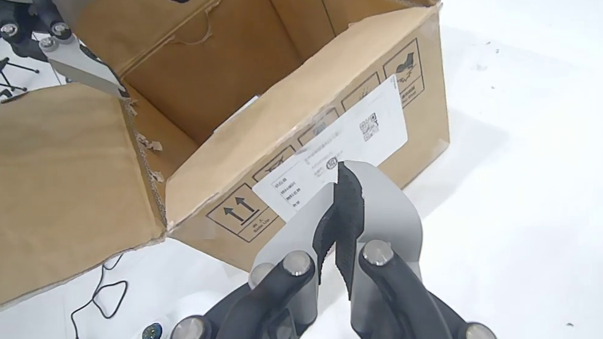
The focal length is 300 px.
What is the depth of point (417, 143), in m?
0.274
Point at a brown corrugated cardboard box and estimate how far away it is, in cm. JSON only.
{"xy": [69, 181], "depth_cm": 20.7}
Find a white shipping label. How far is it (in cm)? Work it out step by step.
Pixel: (373, 129)
Edge pixels: (273, 209), (401, 107)
Span in the image = √((401 - 273)² + (209 - 107)²) = 164 px
True span ≈ 12.6 cm
Distance = focal length · true span / span in the image = 300 · 12.6 / 164 = 23.0 cm
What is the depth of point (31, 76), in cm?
322.5
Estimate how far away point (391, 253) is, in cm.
8.6
